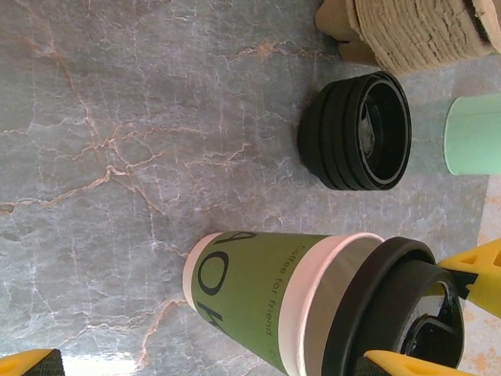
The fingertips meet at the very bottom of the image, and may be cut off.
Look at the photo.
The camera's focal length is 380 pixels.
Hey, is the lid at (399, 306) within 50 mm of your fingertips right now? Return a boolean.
false

